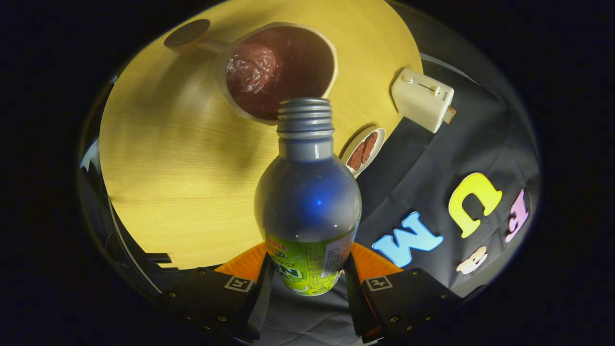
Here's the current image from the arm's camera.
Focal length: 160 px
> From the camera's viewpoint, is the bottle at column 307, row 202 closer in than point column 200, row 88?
Yes
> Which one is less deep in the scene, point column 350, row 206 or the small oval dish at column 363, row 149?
Point column 350, row 206
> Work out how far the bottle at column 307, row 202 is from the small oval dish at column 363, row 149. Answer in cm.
Around 46.2 cm
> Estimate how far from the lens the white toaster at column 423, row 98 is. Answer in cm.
Around 27.2 cm
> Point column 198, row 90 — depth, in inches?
Around 4.7 in
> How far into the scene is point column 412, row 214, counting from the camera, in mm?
Around 637 mm
